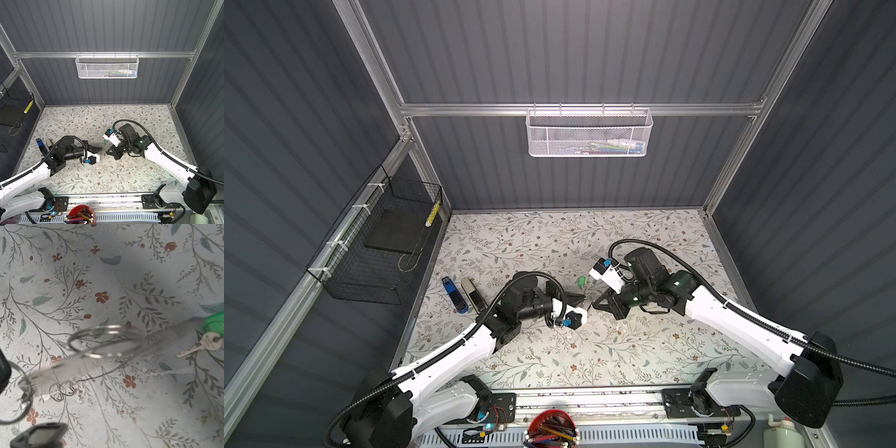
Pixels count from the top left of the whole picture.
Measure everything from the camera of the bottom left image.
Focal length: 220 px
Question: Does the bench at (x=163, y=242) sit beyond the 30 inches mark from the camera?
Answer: Nope.

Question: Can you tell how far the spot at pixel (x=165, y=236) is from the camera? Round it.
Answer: Roughly 13 inches.

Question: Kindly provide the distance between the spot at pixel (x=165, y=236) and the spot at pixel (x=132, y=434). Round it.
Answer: Roughly 9 inches.

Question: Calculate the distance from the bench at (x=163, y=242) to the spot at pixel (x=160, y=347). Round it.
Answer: Roughly 5 inches.

